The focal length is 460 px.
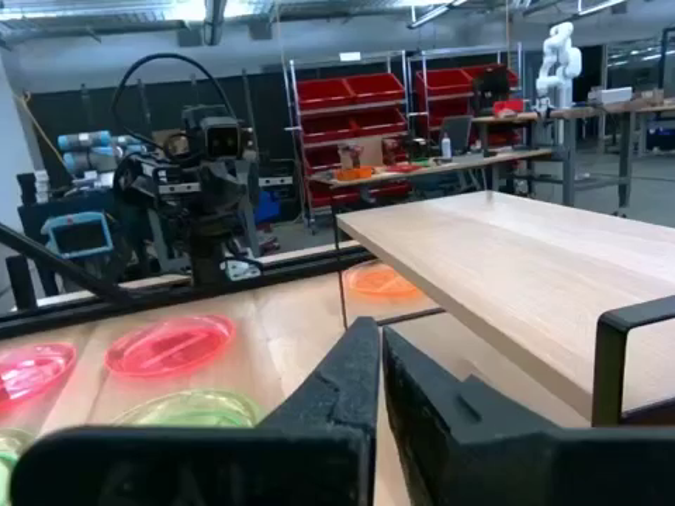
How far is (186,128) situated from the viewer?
619 mm

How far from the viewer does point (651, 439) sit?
0.115 feet

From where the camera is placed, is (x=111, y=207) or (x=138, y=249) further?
(x=138, y=249)

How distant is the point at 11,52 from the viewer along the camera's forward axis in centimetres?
424.7

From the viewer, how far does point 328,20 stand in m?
4.69

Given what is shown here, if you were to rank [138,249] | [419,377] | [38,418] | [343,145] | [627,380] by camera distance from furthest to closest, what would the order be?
1. [343,145]
2. [138,249]
3. [38,418]
4. [627,380]
5. [419,377]

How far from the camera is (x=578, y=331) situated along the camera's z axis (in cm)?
20.4

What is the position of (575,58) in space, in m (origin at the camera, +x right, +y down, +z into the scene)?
(1.577, -1.289, 3.025)

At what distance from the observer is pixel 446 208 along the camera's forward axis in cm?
46.9

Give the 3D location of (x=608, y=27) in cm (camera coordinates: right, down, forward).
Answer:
(277.6, -231.6, 469.0)

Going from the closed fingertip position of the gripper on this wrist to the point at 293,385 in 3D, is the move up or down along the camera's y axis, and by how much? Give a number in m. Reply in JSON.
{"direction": "down", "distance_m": 0.115}

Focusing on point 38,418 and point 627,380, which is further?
point 38,418

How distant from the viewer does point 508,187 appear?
411.3cm

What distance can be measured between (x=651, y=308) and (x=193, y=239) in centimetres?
64.8

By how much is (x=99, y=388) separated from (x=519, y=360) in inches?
18.24

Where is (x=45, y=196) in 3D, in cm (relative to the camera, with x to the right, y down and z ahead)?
(-158.2, -30.9, 241.5)

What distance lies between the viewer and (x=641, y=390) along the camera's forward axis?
0.16 metres

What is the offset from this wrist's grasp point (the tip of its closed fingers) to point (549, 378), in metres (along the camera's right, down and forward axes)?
(0.074, 0.030, 0.069)

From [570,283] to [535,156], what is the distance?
3.37m

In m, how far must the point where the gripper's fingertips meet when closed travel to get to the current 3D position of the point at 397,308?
0.51

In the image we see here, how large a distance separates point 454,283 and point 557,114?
11.021ft

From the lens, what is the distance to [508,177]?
405.0 cm

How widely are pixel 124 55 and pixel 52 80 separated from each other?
2.387 ft

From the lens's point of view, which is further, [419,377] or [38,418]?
[38,418]

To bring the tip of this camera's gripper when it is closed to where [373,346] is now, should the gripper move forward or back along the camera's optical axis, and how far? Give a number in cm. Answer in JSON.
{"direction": "back", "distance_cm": 2.3}

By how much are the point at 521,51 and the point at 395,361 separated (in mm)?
5545

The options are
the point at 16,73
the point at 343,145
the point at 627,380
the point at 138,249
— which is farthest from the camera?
the point at 16,73
